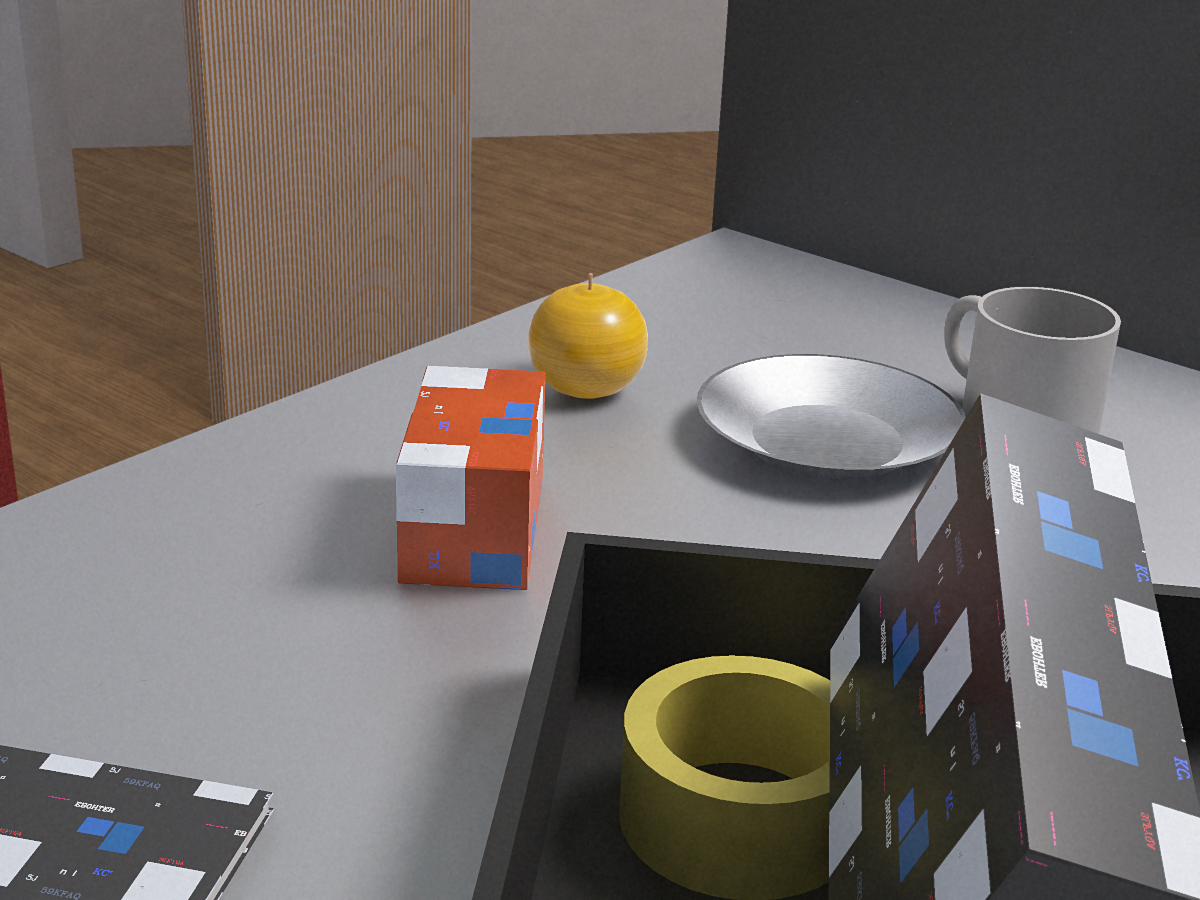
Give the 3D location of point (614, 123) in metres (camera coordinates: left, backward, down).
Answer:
(-0.037, -4.287, -0.824)

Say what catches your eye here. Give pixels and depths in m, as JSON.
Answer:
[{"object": "box", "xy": [471, 478], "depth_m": 0.854}, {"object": "mug", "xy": [1037, 360], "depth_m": 1.012}]

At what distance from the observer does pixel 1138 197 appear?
1163mm

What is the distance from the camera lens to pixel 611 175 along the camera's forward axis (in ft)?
13.084

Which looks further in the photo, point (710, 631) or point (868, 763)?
point (710, 631)

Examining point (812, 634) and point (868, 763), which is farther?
point (812, 634)

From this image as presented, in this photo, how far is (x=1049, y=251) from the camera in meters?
1.219

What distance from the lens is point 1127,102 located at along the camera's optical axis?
1.146 metres

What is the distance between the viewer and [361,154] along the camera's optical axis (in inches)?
108.31

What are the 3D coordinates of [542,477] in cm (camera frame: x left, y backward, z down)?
(3.3, -98.7, 1.6)

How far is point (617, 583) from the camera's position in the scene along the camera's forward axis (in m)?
0.786

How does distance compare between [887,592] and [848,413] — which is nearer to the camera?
[887,592]

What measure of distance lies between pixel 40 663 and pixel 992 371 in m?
0.573

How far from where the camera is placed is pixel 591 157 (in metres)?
4.109

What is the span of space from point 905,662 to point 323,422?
1.712 ft

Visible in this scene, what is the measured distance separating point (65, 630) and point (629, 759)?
31.2cm

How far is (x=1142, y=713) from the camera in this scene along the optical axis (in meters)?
0.529

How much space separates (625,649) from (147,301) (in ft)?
8.405
